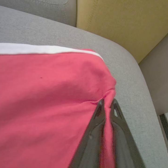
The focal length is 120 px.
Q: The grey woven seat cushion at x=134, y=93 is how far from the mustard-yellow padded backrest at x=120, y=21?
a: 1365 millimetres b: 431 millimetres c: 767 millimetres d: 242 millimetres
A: d
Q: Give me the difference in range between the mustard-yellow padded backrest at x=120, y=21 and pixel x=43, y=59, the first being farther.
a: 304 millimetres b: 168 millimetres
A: b
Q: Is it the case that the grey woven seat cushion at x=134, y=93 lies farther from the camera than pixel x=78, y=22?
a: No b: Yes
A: a
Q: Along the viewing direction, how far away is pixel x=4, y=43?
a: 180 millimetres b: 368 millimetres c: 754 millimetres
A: a
